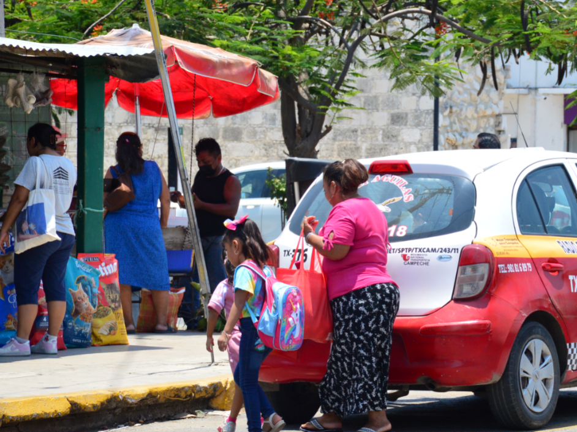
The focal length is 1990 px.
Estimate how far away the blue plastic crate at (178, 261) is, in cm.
2215.6
